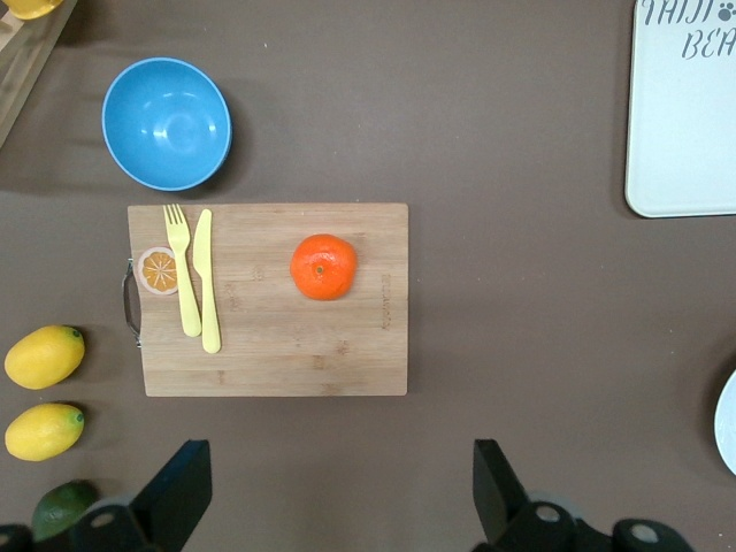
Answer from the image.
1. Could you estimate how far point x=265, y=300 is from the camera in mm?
540 mm
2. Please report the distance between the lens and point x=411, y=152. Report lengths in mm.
526 mm
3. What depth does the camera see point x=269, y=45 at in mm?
506 mm
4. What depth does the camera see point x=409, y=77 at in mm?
513 mm
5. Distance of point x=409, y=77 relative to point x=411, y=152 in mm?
84 mm
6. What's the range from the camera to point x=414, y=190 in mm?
534 mm
